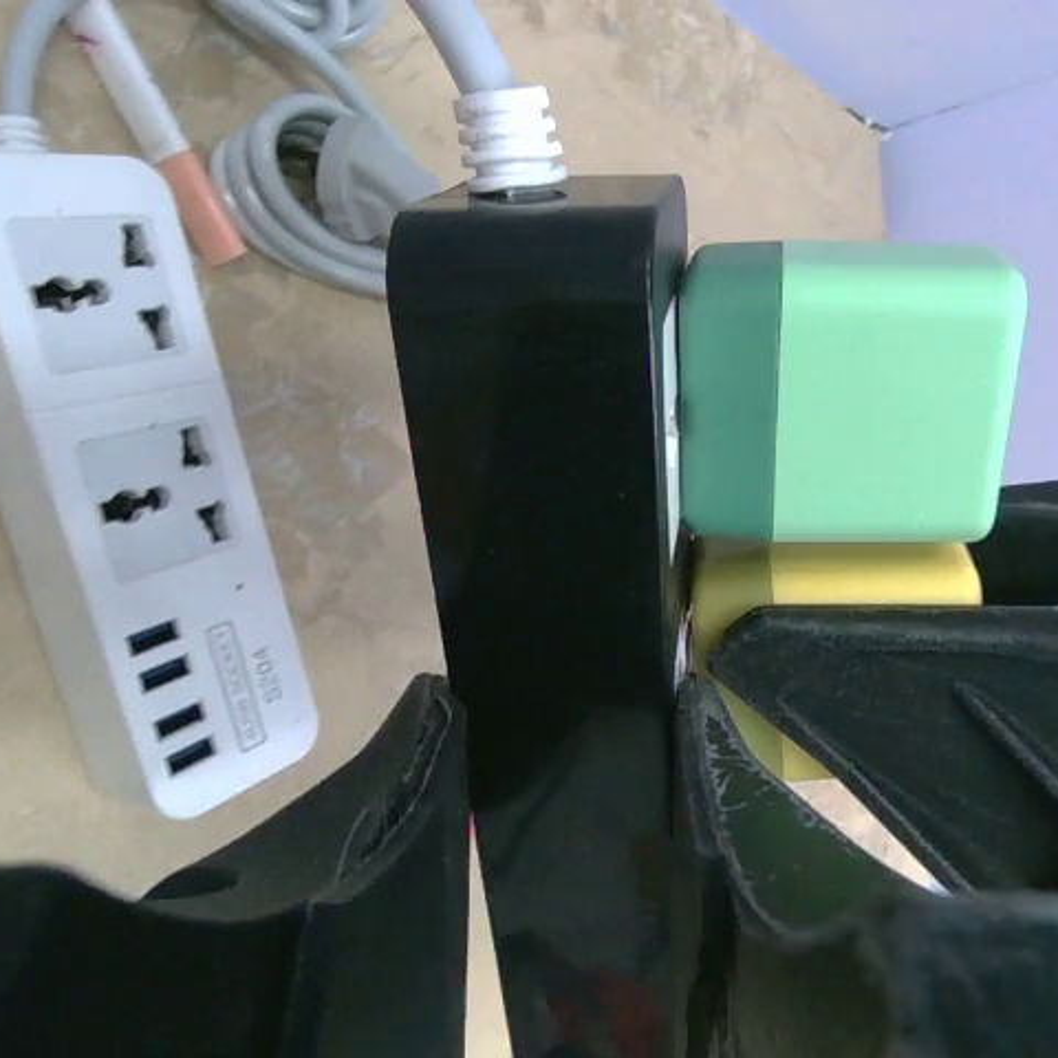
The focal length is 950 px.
Would a robot be mistaken if it reported that the white power strip at <56, 270> appears left of the green plug at <847, 340> in the camera image?
no
If this photo were flipped horizontally, left to right, would the white power strip at <56, 270> be on the right or left side of the green plug at <847, 340>?
right
